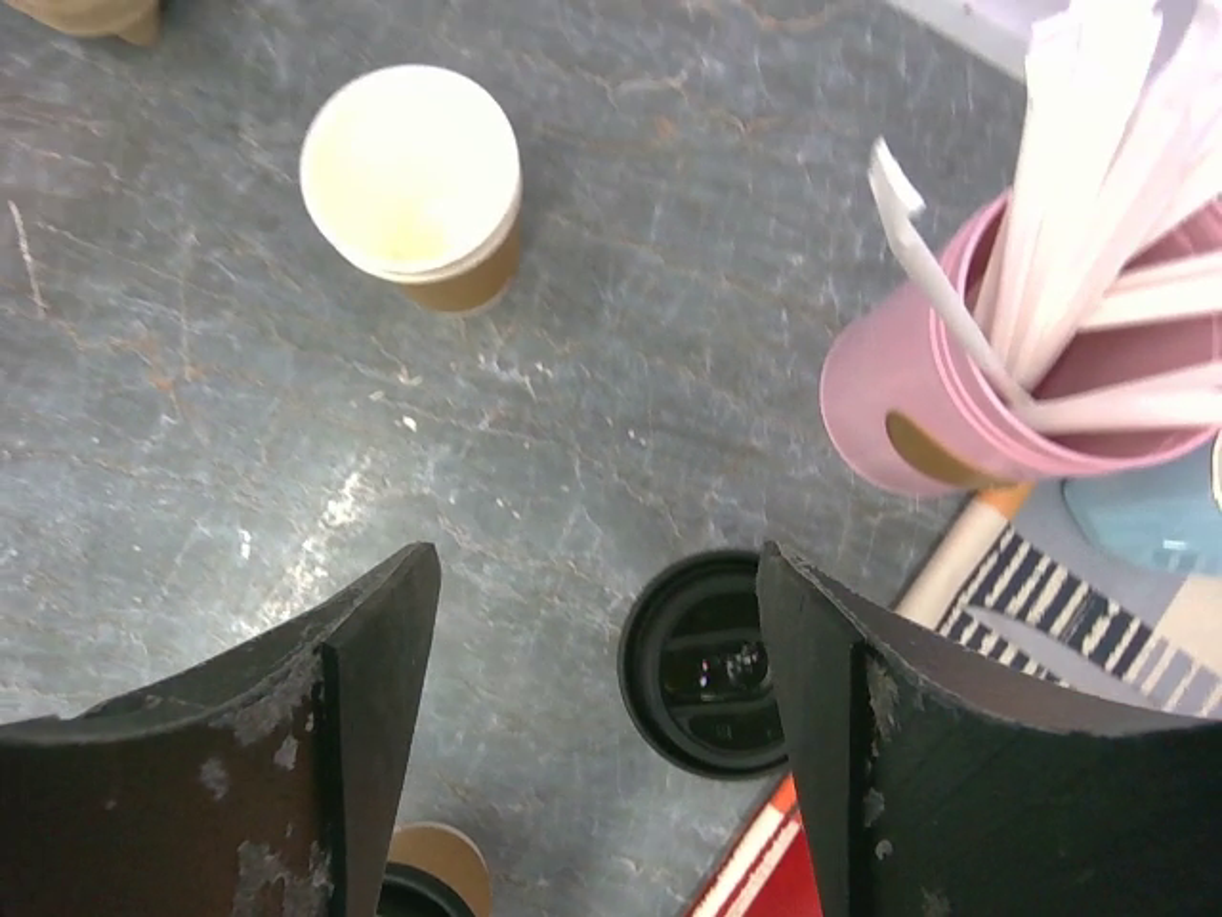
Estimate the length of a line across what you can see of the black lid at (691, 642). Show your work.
True size: about 8.2 cm
Endpoints: (680, 562), (711, 776)
Size in the image = sqrt((711 - 680)^2 + (776 - 562)^2) = 216 px
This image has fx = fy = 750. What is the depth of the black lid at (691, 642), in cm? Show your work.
Depth = focal length * true size / size in the image = 750 * 8.2 / 216 = 28.5 cm
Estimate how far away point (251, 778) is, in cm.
7.2
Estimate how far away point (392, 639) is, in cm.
11.8
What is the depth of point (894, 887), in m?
0.083
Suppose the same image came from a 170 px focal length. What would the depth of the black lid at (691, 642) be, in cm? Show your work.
Depth = focal length * true size / size in the image = 170 * 8.2 / 216 = 6.5 cm
